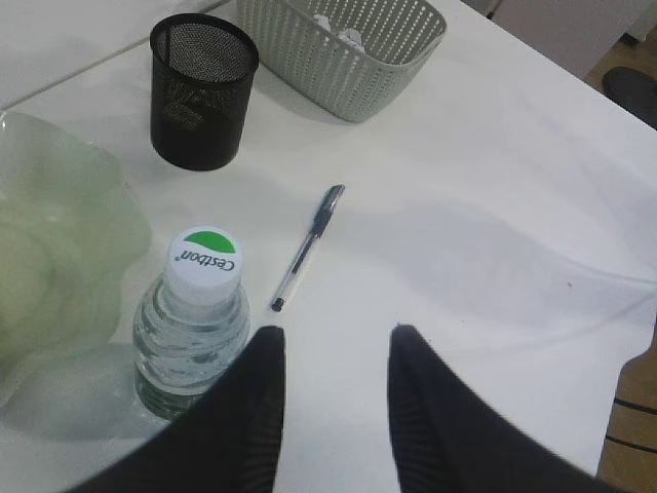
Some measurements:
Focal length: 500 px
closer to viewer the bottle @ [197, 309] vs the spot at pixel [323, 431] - The bottle @ [197, 309].
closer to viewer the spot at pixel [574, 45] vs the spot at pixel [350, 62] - The spot at pixel [350, 62].
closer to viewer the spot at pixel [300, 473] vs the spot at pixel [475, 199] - The spot at pixel [300, 473].
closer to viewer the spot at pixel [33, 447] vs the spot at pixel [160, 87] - The spot at pixel [33, 447].
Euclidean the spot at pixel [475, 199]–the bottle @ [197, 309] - 40.2 centimetres.
